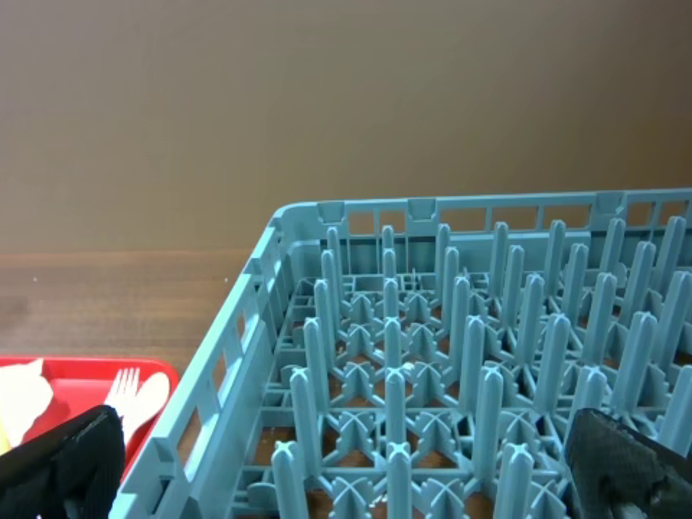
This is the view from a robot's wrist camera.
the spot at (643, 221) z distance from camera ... 47.4 cm
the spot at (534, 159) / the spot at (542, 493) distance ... 41.3 cm
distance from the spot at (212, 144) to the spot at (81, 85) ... 17.2 cm
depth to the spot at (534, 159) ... 56.8 cm
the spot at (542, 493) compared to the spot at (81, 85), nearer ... the spot at (542, 493)
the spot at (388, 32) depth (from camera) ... 52.0 cm
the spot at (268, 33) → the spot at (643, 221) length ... 45.2 cm
